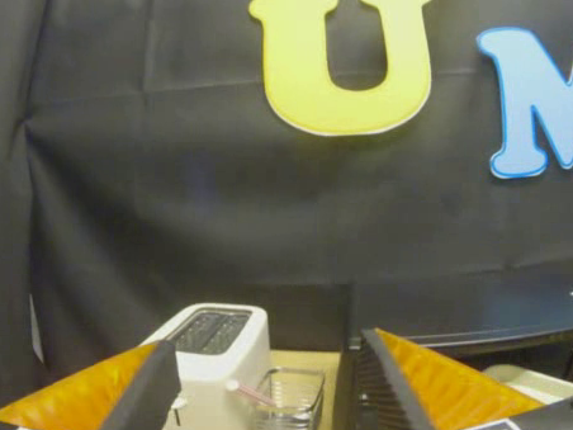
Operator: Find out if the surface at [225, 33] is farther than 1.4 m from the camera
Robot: no
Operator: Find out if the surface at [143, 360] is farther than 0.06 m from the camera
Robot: yes
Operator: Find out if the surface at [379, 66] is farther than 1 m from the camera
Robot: no
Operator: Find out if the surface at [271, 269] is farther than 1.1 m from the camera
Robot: no
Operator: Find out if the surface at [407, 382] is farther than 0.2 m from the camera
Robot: no
